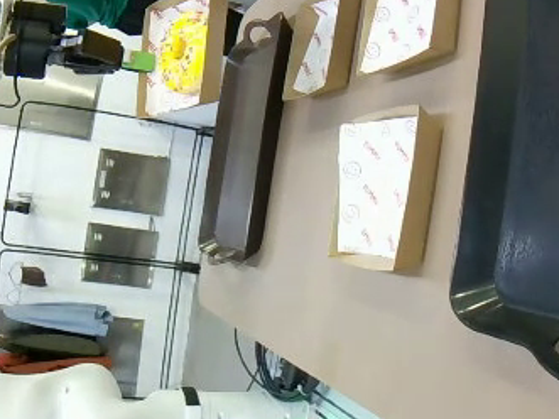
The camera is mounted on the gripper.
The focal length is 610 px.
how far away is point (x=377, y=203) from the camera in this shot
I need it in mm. I'd estimate 572 mm.
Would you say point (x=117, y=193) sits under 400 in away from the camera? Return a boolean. True
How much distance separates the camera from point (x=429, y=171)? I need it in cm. I'd estimate 51.5 cm.
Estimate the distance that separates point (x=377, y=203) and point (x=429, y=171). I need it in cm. Looks like 7.3 cm.
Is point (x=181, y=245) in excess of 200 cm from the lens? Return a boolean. True
